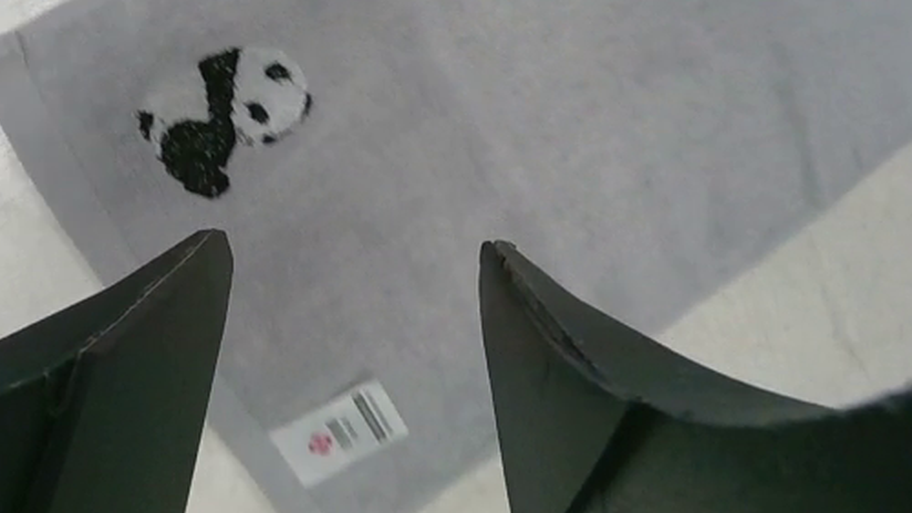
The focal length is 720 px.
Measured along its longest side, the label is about two inches.
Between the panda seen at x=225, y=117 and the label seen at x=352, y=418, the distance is five inches.
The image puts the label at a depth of twelve inches.
